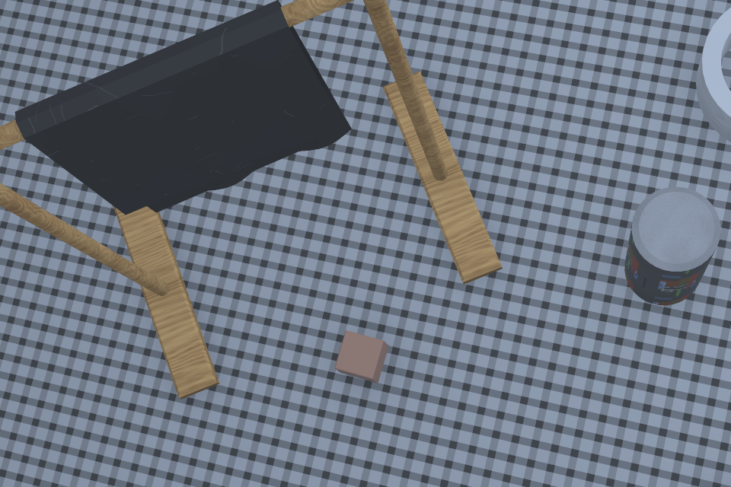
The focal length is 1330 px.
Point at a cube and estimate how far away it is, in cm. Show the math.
Position in the image: (362, 356)
Edges: (340, 350), (383, 362)
Apparent size = √((383 − 340)² + (362 − 350)²) = 45 px
Physical size ≈ 3.1 cm
Distance from the camera = focal length × physical size / apparent size = 1330 × 3.1 / 45 = 91.6 cm
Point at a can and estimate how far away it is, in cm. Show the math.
Position in the image: (671, 245)
Edges: (629, 238), (713, 254)
Apparent size = √((713 − 629)² + (254 − 238)²) = 86 px
Physical size ≈ 5.1 cm
Distance from the camera = focal length × physical size / apparent size = 1330 × 5.1 / 86 = 78.9 cm
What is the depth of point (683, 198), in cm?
81.1
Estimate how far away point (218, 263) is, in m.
0.99
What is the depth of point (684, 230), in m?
0.81
